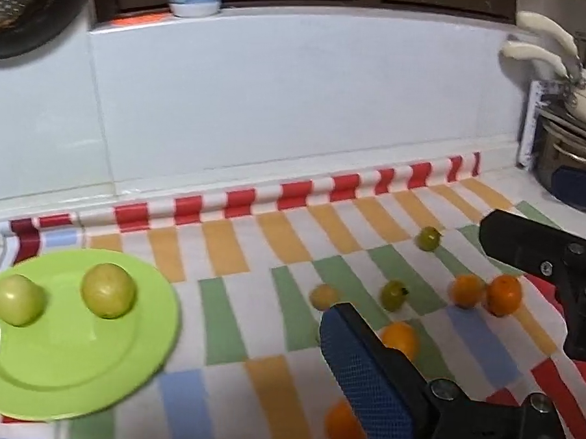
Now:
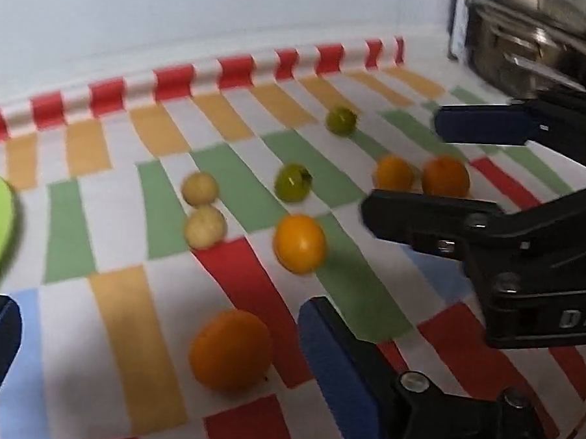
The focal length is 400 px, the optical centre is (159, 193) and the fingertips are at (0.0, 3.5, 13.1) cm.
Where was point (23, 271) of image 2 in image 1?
[187, 353]
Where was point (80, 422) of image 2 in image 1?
out of view
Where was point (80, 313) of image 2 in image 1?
[238, 388]
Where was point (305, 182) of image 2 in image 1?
[403, 296]
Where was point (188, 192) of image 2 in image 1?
[315, 299]
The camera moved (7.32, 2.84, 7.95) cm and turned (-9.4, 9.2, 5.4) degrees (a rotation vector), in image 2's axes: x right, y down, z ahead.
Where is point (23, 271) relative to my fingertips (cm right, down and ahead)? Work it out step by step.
Match in image 1: (187, 353)
Lens distortion: too large to triangulate
Estimated depth ≈ 25.9 cm
Right of the camera ≈ -9.3 cm
Down from the camera ≈ 5.3 cm
Offset = (right, down, depth) - fingertips = (-9.3, 5.3, 25.9) - (0.0, 3.5, 13.1) = (-9.3, 1.8, 12.8) cm
Is that point where the fingertips would close? no
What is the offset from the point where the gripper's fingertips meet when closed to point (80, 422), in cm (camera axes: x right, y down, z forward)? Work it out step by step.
Match in image 1: out of view, so can't triangulate
Estimated depth ≈ 17.2 cm
Right of the camera ≈ -3.9 cm
Down from the camera ≈ 11.3 cm
Offset = (right, down, depth) - fingertips = (-3.9, 11.3, 17.2) - (0.0, 3.5, 13.1) = (-3.9, 7.8, 4.1) cm
Is that point where the fingertips would close? no
